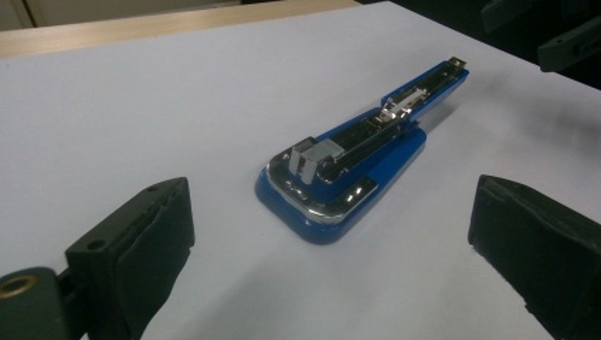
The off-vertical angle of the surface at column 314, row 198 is 79°.
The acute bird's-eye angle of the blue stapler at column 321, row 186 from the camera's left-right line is 44°.
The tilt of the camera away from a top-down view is 45°.
